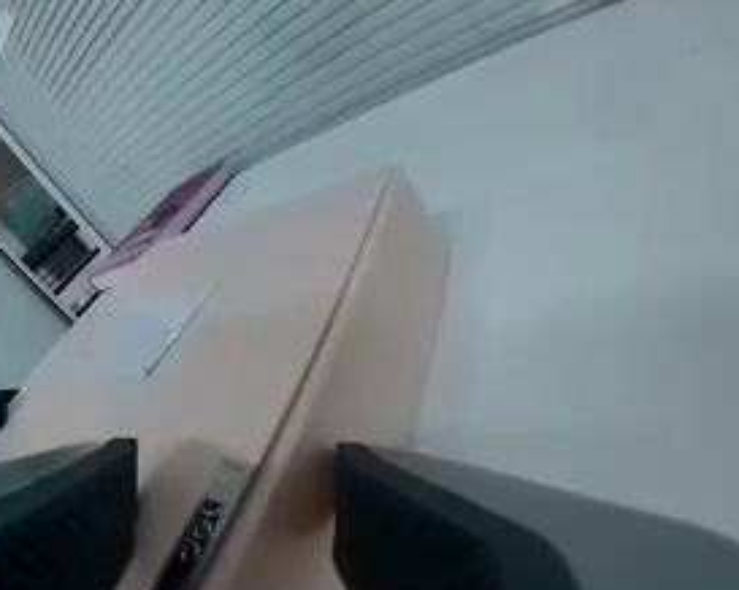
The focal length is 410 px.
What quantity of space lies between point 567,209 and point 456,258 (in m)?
0.059

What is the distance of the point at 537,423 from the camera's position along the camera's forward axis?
13.9cm

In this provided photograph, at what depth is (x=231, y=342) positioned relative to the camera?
12.1cm

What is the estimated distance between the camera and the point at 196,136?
573 millimetres

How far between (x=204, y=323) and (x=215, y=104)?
51.3 cm

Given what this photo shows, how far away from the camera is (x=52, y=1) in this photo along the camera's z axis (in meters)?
0.412

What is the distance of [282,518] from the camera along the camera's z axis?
0.093 metres

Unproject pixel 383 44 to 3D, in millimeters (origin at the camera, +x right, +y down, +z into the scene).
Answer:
(30, -280, 425)

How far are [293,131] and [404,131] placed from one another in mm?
225

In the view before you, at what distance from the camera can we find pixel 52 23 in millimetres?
441

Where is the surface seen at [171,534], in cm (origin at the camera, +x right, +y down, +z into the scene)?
(-4.4, 6.1, 8.7)

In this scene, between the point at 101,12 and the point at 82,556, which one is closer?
the point at 82,556

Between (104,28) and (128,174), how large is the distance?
0.964 feet

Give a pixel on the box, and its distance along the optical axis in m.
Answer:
(280,326), 0.121 m

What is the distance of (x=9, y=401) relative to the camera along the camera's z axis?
174 mm

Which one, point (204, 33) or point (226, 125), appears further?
point (226, 125)

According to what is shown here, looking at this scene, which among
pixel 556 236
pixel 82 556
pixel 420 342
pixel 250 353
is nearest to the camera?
pixel 82 556

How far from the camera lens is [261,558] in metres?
0.086
